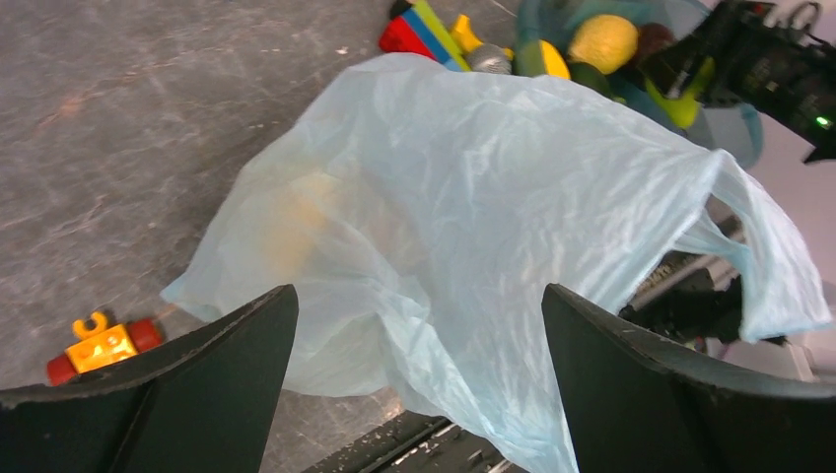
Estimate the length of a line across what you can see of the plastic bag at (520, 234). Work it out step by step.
Physical size ≈ 22.2 cm
Edge pixels: (456, 422), (573, 83)
Apparent size = sqrt((573 - 456)^2 + (422 - 83)^2) = 359 px
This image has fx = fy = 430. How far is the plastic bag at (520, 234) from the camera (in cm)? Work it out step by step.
Distance from the camera = focal length * physical size / apparent size = 430 * 22.2 / 359 = 26.6 cm
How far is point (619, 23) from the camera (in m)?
0.517
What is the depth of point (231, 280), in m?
0.255
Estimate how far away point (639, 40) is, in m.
0.551
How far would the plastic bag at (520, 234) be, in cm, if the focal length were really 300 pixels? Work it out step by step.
Distance from the camera = focal length * physical size / apparent size = 300 * 22.2 / 359 = 18.6 cm
